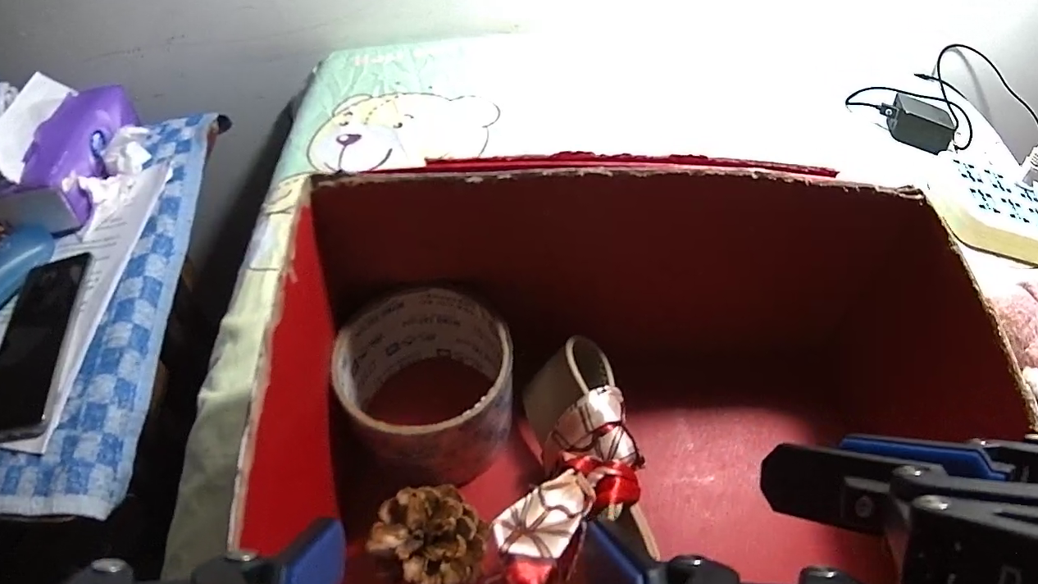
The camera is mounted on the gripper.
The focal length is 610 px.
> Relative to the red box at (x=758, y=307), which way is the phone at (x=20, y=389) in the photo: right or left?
Left
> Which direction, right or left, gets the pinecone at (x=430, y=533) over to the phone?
Left
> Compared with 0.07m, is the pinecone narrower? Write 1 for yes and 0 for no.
1
